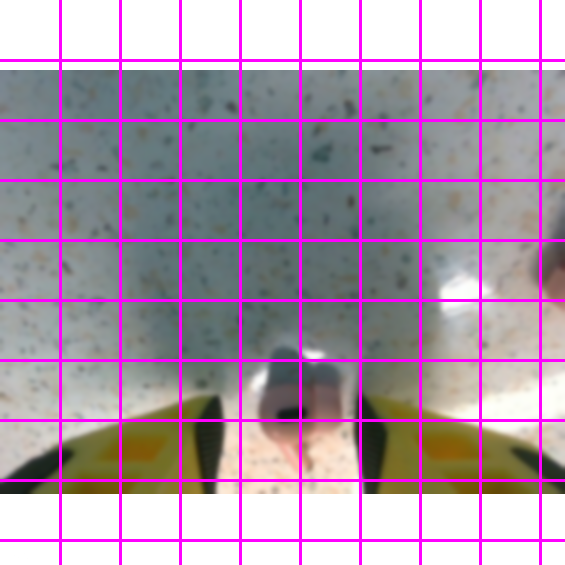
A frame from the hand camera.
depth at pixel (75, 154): 79 millimeters
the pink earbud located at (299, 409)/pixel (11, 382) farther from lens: Pixel (11, 382)
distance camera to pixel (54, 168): 80 millimeters
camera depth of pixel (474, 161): 70 millimeters
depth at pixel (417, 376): 91 millimeters
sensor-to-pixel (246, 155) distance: 75 millimeters
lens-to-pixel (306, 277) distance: 84 millimeters
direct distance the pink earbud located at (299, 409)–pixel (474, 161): 68 millimeters
